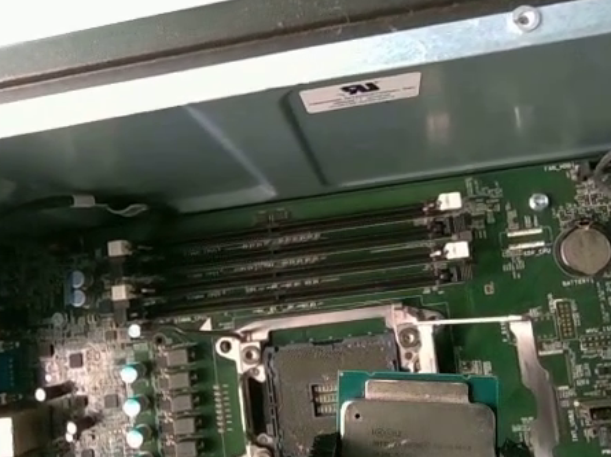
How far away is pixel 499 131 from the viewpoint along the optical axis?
0.19m

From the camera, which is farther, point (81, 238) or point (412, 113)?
point (81, 238)

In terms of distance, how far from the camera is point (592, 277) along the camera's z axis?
228 mm

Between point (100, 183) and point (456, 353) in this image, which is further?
point (456, 353)

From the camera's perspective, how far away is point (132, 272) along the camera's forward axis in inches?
9.72

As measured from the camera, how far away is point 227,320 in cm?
24.8

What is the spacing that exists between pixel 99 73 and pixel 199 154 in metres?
0.07

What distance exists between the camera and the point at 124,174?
0.638 ft

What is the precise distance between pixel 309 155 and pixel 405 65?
9.3cm

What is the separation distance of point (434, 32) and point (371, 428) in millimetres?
105

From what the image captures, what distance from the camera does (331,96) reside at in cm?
14.0

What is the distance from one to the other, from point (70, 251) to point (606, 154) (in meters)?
0.24

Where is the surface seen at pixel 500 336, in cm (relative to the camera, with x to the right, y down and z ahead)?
(8.3, 4.6, 23.1)

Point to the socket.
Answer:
(330,376)

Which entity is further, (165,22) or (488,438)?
(488,438)

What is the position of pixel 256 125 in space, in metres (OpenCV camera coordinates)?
(-0.014, -0.029, 0.154)

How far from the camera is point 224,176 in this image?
0.20 meters

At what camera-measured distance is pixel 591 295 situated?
22.8 cm
